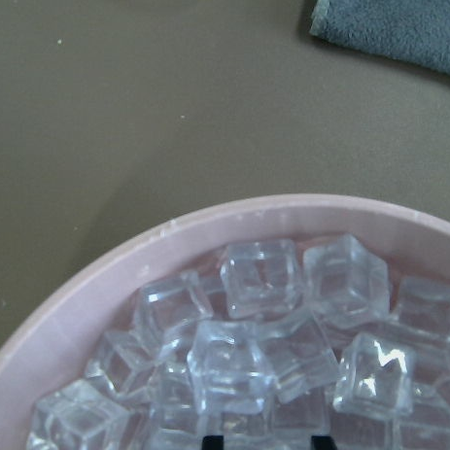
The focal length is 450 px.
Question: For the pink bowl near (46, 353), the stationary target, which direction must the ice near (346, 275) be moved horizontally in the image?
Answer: left

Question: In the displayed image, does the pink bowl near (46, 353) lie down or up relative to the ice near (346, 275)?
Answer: down

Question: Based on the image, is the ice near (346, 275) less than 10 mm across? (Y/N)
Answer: N.

